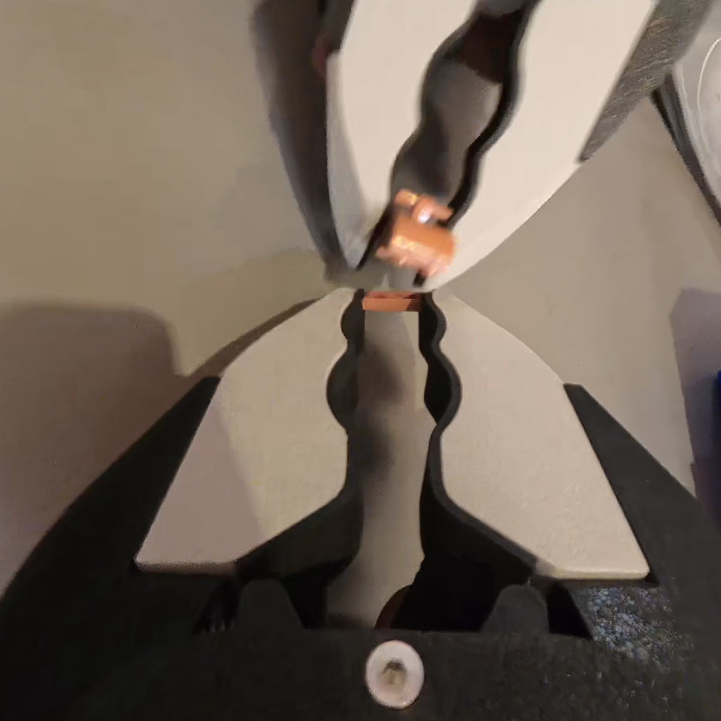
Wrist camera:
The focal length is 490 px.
Depth of point column 480, row 377 from the viewer?
a: 3.7 cm
b: 9.5 cm
c: 6.0 cm
=> b
So is point column 450, row 612 further from the camera than 5.4 cm, would you say?
a: Yes
b: No
=> a
How much farther than point column 461, row 294 is point column 685, row 205 from the camera?
a: 5.6 cm
b: 3.1 cm
=> a
Work out how far point column 461, row 294 is from point column 399, row 326.
a: 1.9 cm
b: 2.9 cm
c: 1.3 cm
d: 0.9 cm
=> b
What is the distance between the camera and point column 399, row 326?
a: 16.4 cm
b: 2.0 cm
c: 4.1 cm
d: 8.2 cm
=> a
What's the camera depth reading for point column 691, row 20?
a: 10.9 cm
b: 5.0 cm
=> a
How far is point column 450, row 612 away from point column 691, row 20?
a: 7.7 cm
b: 15.8 cm
=> b
How far are point column 480, row 377 and point column 418, row 418 from each other?
a: 3.4 cm
b: 6.6 cm
c: 12.9 cm
=> b
